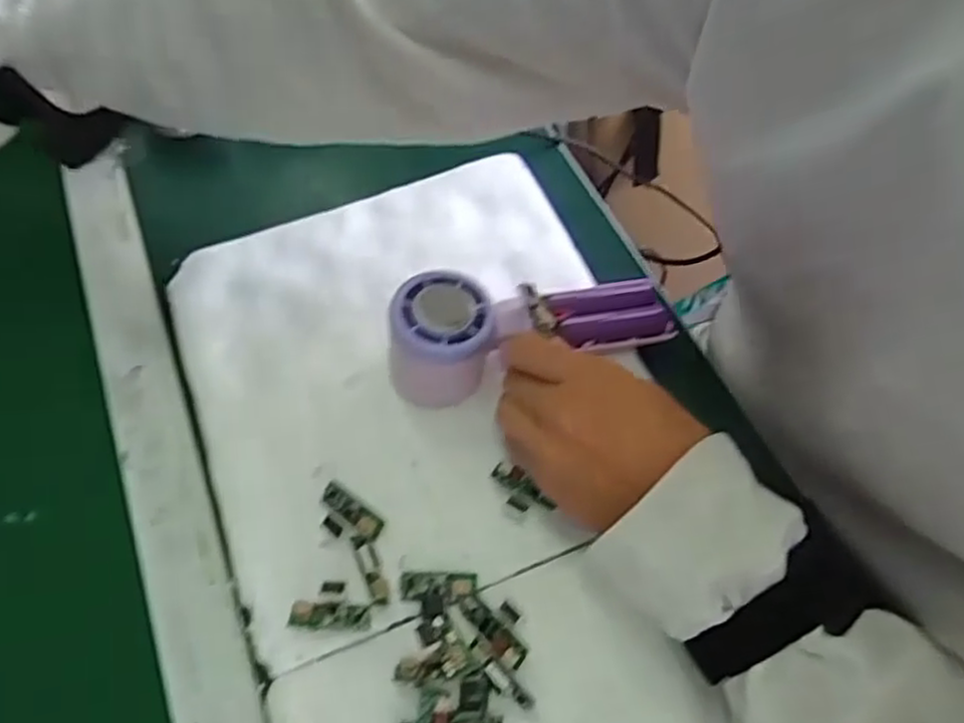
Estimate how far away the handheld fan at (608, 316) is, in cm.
41.6
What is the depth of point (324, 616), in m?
0.351
